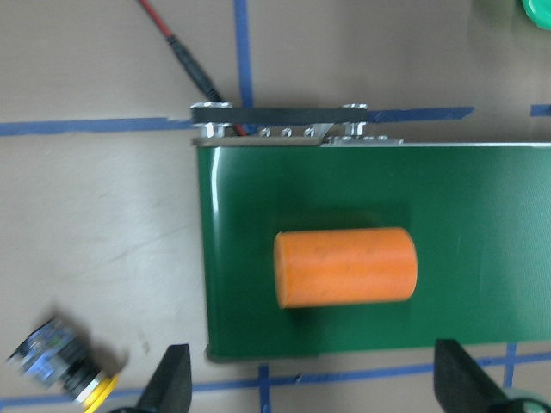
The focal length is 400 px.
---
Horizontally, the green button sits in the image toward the right.
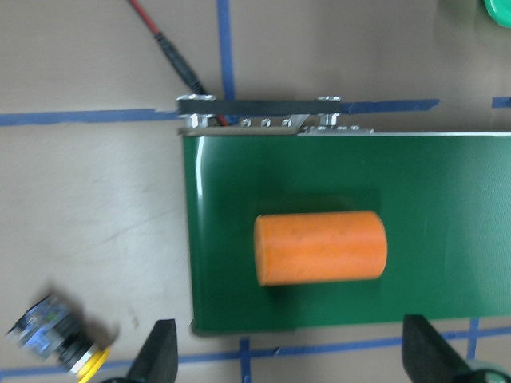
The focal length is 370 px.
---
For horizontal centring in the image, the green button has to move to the left.
